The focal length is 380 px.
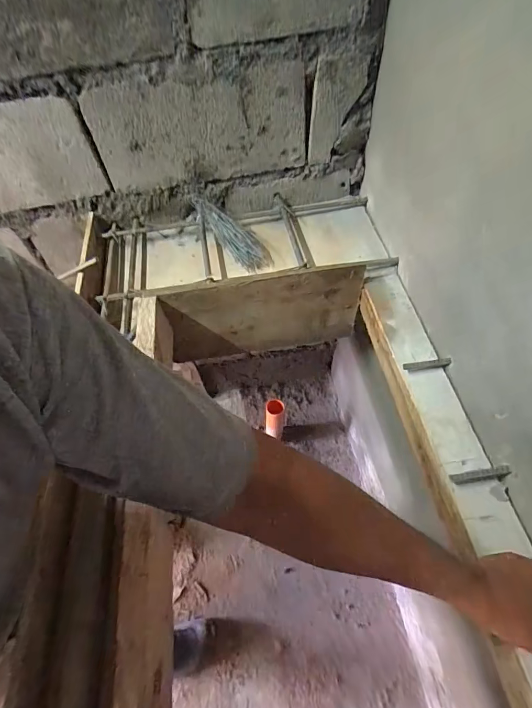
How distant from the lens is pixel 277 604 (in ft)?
3.577

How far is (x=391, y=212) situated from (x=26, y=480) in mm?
804

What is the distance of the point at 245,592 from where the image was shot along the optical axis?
1108 millimetres

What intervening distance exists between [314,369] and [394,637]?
2.689 feet

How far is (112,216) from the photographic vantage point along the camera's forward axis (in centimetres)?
82.9

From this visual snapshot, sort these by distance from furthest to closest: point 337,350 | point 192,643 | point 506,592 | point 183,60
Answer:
1. point 337,350
2. point 192,643
3. point 183,60
4. point 506,592

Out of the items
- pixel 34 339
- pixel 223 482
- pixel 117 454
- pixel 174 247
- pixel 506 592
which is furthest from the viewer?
pixel 174 247

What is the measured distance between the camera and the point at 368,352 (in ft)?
4.199

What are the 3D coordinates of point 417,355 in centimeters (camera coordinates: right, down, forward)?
(24.2, 0.3, 61.3)

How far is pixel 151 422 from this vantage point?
9.57 inches

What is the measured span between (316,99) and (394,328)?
43.9cm

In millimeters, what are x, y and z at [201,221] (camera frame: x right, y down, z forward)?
(-138, -283, 818)

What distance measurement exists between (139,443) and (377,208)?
0.778 m

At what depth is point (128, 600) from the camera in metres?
0.408

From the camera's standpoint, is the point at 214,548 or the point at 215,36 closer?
the point at 215,36

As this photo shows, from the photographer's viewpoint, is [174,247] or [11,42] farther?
[174,247]

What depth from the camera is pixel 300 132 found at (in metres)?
0.775

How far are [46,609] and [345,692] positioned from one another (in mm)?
907

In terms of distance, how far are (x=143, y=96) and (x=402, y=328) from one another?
595 mm

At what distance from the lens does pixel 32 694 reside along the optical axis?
38.7 cm

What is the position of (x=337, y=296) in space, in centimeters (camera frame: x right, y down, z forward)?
(13.9, -11.2, 74.5)

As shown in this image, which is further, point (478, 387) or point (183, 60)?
point (183, 60)

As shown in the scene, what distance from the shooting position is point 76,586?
449 mm
